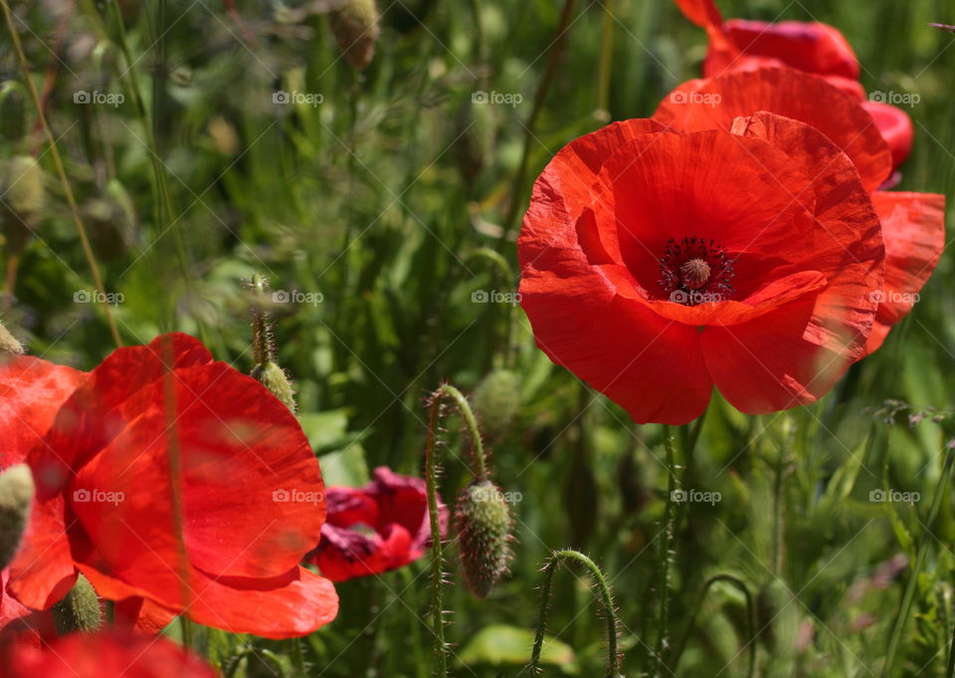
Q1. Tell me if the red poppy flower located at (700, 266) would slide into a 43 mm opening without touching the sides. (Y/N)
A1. N

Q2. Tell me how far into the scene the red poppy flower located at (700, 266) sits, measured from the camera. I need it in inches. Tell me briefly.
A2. The red poppy flower located at (700, 266) has a depth from the camera of 14.2 in.

